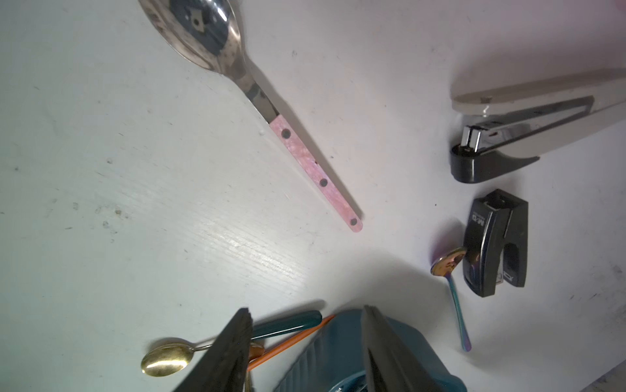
Suppose the picture is drawn on a screen starting at its bottom row. Which shows up first, the blue handle at <305, 320> or the steel spoon at <199, 26>?
Answer: The blue handle.
Pushing the black stapler at <496, 232> away from the steel spoon at <199, 26>: right or left, camera view?
Answer: Right.
In a left-right flipped copy of this image, is the black stapler at <496, 232> to the right or left of the gripper?
Answer: Left.
Pulling the steel spoon at <199, 26> toward the side edge of the photo it's farthest from: left or right?
Answer: Right.
A robot must accept the correct claim about distance to the camera. Which does it accept: the steel spoon at <199, 26> is nearer or the black stapler at <496, 232> is nearer?
Answer: The steel spoon is nearer.
